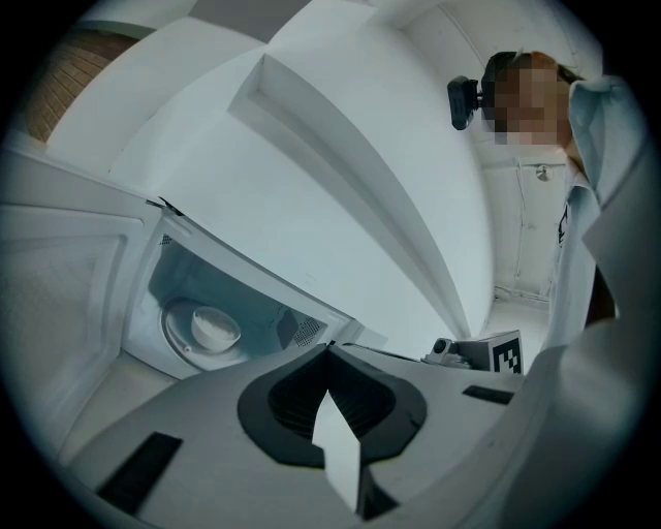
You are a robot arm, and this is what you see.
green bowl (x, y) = No green bowl visible.
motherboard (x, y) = Not in view.
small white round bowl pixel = 214,329
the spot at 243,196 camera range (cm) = 39.8
